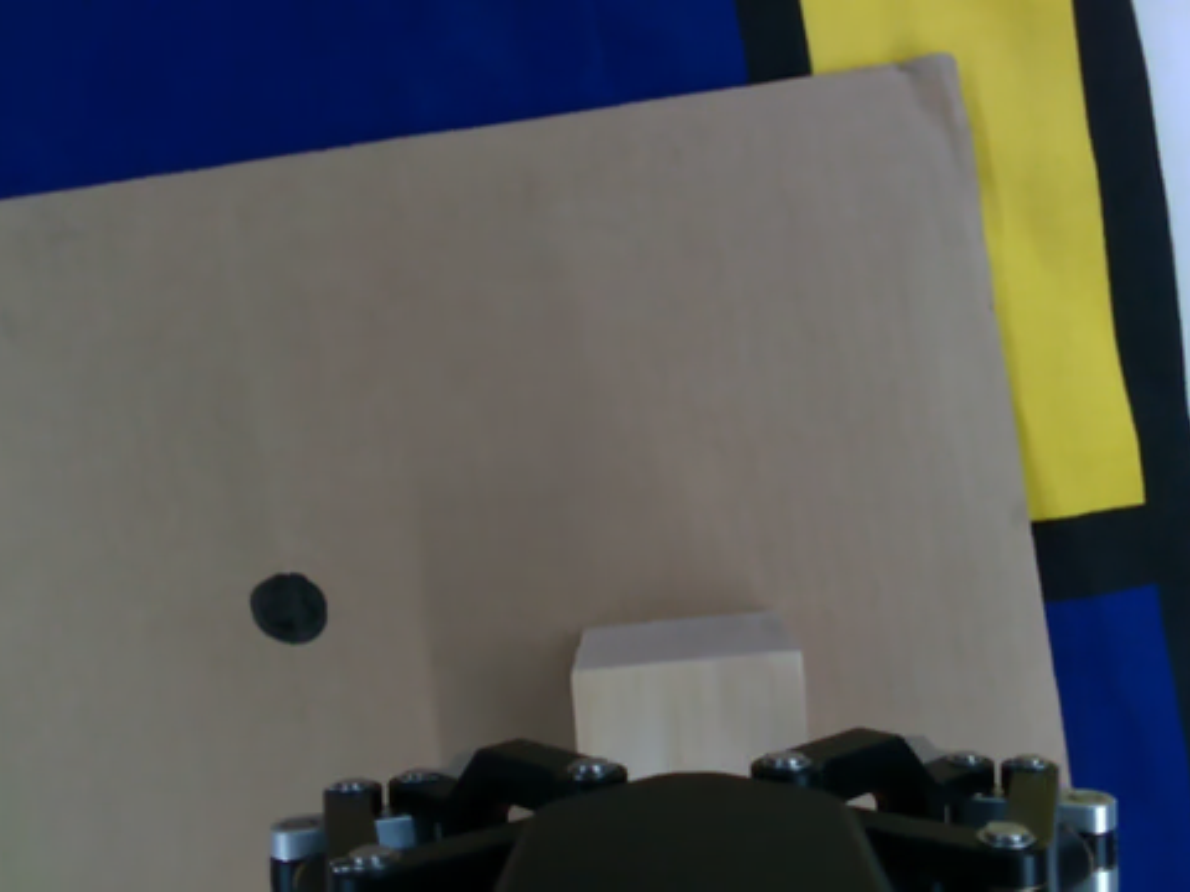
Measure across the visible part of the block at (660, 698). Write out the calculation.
Physical span: about 5.9 cm
Edge pixels: (573, 705), (803, 688)
Span in the image = sqrt((803 - 573)^2 + (705 - 688)^2) = 231 px
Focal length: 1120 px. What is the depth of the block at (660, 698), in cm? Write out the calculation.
Depth = focal length * physical span / span in the image = 1120 * 5.9 / 231 = 28.6 cm
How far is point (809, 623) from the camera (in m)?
0.351
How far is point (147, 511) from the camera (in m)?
0.337
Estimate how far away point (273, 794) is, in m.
0.342
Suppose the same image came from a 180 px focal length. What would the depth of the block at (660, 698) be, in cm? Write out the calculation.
Depth = focal length * physical span / span in the image = 180 * 5.9 / 231 = 4.6 cm
